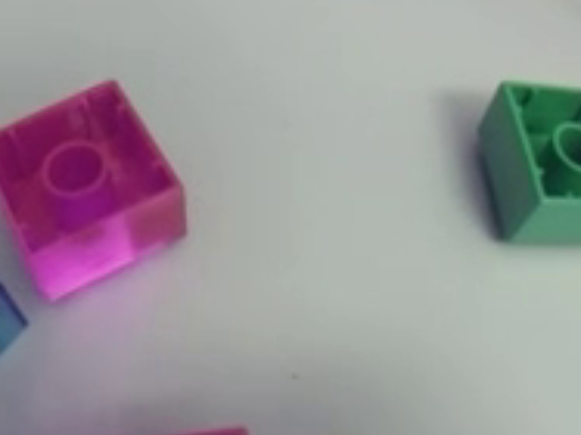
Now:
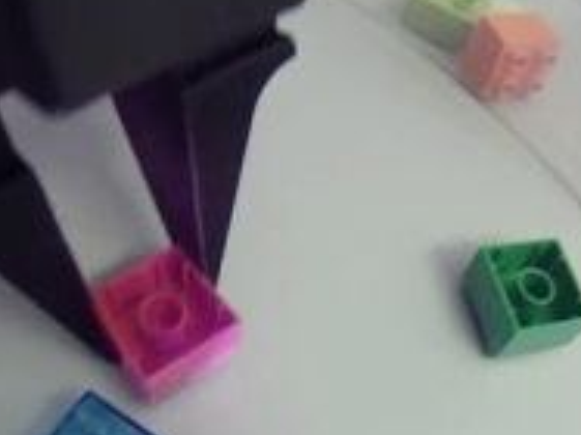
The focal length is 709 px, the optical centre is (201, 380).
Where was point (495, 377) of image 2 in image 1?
[513, 272]
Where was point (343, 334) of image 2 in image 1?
[295, 177]
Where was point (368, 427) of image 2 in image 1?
[306, 305]
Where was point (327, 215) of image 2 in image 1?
[305, 36]
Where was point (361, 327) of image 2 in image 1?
[323, 173]
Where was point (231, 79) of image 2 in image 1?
out of view
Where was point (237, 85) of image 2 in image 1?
out of view
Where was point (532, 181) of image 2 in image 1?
out of view
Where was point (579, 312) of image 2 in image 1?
out of view
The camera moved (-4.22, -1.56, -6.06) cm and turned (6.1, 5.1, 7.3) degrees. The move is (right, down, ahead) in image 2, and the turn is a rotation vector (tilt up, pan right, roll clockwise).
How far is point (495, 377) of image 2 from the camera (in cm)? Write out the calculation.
Same point in image 1: (513, 272)
Lens distortion: too large to triangulate
Depth ≈ 21.5 cm
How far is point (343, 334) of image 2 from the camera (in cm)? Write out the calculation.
Same point in image 1: (295, 177)
Lens distortion: too large to triangulate
Depth ≈ 21.9 cm
